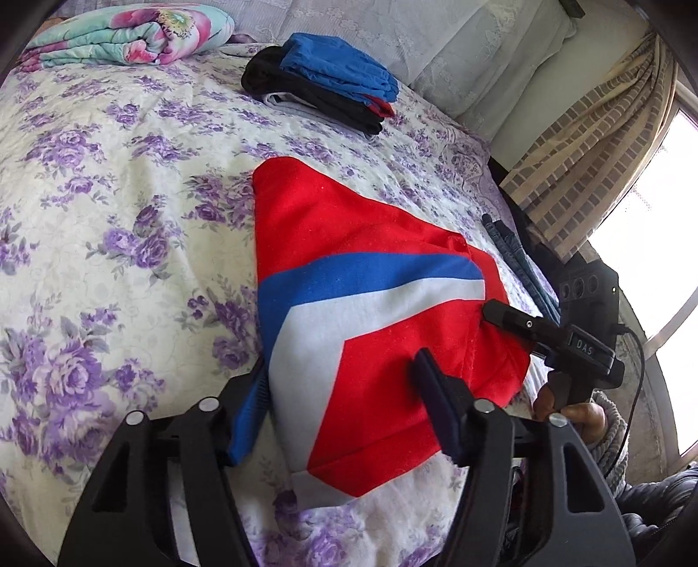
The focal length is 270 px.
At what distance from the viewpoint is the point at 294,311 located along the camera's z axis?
10.5 centimetres

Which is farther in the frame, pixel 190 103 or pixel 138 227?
pixel 190 103

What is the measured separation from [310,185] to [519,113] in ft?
3.778

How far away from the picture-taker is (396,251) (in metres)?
0.150

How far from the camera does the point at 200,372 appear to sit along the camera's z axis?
0.091 m

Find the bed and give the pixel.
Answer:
(109,218)

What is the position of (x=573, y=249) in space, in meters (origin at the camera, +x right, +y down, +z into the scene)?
(0.739, -0.122, 0.631)

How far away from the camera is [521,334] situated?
16.7 cm

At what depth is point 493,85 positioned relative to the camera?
2.243 feet

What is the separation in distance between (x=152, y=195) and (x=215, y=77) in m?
0.364

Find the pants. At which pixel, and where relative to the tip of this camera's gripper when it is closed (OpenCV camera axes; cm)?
(371,305), offset (1.2, -2.6, -0.8)

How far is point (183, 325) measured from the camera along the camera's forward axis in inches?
3.86

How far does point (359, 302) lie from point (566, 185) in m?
0.962

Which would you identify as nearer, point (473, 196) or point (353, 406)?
point (353, 406)

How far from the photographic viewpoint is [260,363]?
10.0 centimetres

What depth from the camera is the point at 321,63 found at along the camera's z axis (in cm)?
31.4

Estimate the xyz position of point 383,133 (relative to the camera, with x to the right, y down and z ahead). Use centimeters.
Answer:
(9.5, -39.2, 60.1)

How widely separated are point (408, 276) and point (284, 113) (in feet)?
1.138

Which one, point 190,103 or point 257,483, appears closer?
point 257,483
